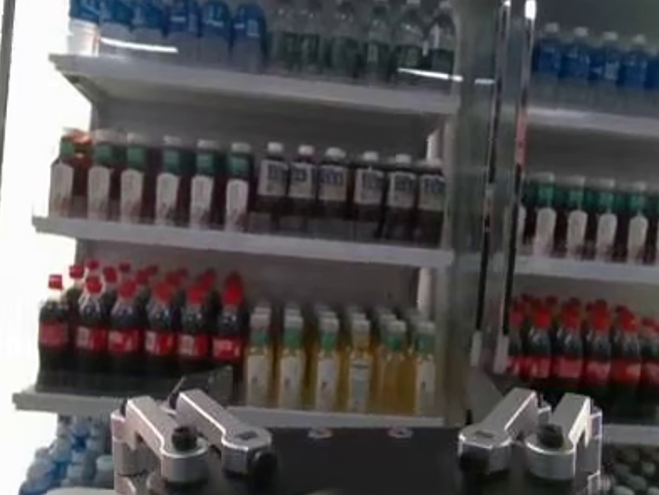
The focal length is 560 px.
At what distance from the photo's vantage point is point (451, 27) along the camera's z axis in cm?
128.0

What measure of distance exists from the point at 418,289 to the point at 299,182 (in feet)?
1.72

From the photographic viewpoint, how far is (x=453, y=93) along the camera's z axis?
1.27 m

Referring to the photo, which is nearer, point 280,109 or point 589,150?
point 280,109

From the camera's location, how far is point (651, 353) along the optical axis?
126.9 centimetres

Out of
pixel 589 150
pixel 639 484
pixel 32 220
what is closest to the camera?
pixel 32 220

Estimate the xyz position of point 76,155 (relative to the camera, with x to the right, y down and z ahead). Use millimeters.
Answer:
(-538, -195, 1155)

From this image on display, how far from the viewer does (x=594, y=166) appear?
1.61 m

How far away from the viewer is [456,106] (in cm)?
124.1

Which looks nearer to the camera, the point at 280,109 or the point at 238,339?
the point at 238,339

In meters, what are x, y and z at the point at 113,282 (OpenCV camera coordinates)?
(-0.493, 0.080, 1.246)

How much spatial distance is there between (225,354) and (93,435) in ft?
1.33

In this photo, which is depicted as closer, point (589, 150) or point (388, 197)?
point (388, 197)

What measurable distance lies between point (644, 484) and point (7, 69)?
64.63 inches

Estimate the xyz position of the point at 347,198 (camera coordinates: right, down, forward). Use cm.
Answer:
(4.0, -10.9, 124.2)

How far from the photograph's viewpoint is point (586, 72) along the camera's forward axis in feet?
4.35

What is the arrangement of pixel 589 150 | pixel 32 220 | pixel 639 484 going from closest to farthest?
1. pixel 32 220
2. pixel 639 484
3. pixel 589 150

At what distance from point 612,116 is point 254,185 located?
2.783 feet

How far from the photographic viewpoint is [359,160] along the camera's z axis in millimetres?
1241

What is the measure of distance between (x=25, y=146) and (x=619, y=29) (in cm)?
180.2

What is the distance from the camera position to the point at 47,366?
44.46 inches

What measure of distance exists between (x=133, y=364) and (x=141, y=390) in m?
0.06

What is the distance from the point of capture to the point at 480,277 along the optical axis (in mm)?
1102
